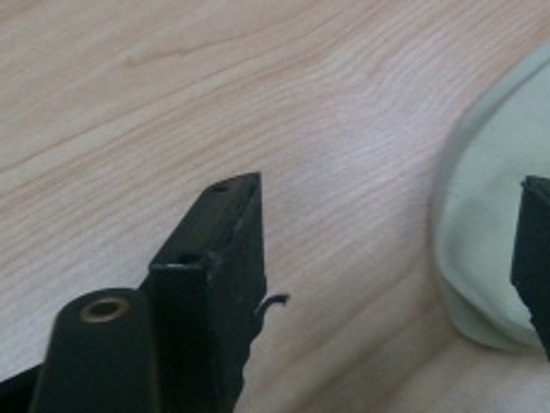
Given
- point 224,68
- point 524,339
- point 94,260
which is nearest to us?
point 524,339

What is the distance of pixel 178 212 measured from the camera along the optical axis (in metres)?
0.14

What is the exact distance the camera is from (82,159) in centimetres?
14.8

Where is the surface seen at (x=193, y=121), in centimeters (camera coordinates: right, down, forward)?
(-2.2, -2.4, 15.0)

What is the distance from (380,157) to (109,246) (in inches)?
2.90

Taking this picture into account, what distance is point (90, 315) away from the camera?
7.2cm

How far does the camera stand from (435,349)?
0.390 feet

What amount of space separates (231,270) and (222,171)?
0.210 feet

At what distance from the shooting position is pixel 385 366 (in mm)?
118

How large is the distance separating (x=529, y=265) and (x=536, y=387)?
4.1cm

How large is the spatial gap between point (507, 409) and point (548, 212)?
54 millimetres

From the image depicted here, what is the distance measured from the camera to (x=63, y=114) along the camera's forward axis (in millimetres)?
155

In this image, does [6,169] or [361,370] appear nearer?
[361,370]

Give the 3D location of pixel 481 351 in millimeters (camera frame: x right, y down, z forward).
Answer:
(48, 34, 118)

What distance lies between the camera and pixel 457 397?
0.375 ft

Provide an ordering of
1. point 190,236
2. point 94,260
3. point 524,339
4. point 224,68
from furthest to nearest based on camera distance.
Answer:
point 224,68 → point 94,260 → point 524,339 → point 190,236

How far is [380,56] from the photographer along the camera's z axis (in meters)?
0.15

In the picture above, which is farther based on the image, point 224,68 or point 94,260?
point 224,68

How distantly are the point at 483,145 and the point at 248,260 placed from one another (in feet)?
0.26

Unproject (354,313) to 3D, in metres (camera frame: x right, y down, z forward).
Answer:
(0.019, 0.026, 0.124)

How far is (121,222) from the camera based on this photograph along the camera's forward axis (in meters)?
0.14

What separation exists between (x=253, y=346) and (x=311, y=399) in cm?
1.8

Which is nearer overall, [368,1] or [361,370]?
[361,370]
